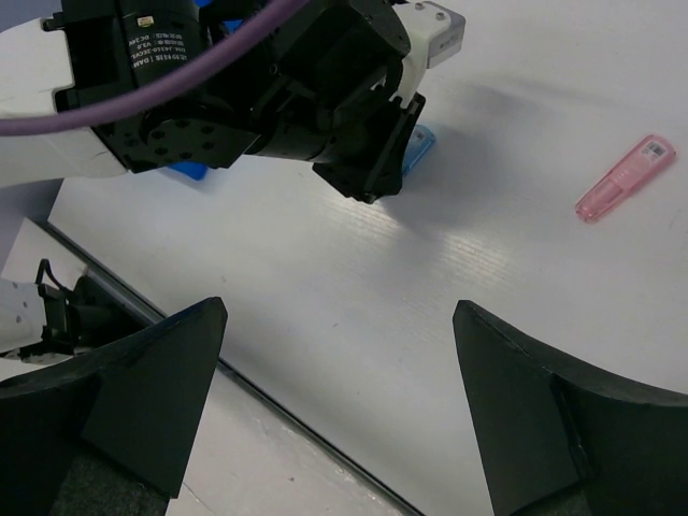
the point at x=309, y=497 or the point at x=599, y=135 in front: the point at x=599, y=135
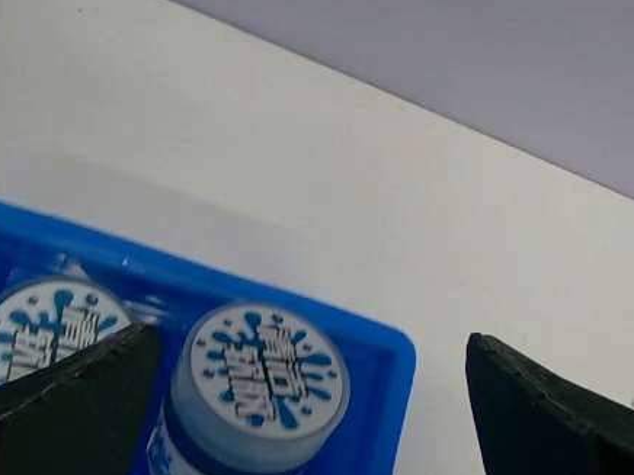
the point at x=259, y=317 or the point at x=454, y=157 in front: the point at x=259, y=317
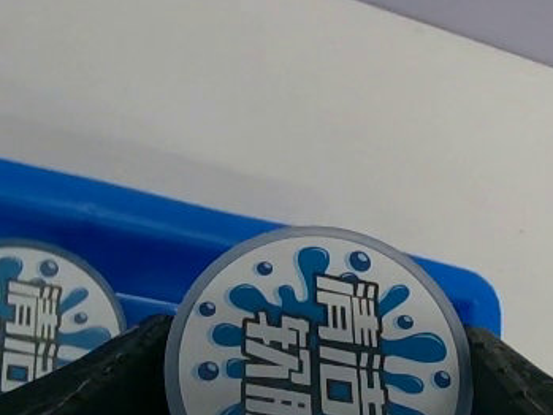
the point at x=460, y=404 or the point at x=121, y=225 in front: the point at x=460, y=404
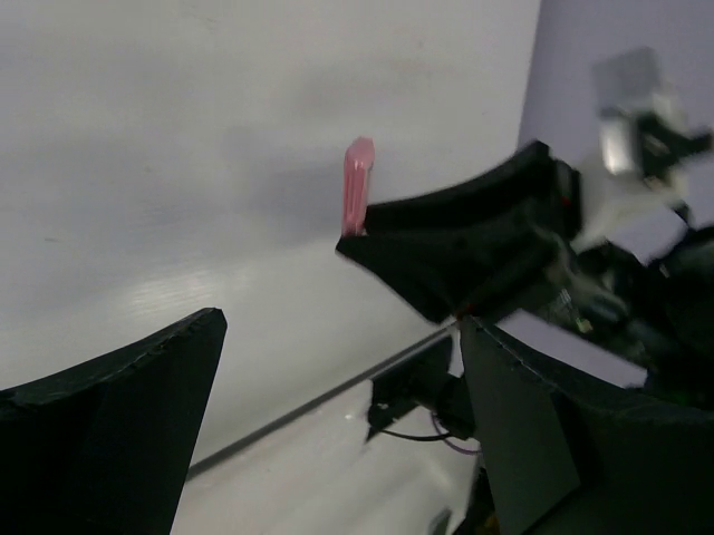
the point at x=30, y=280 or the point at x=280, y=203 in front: the point at x=30, y=280
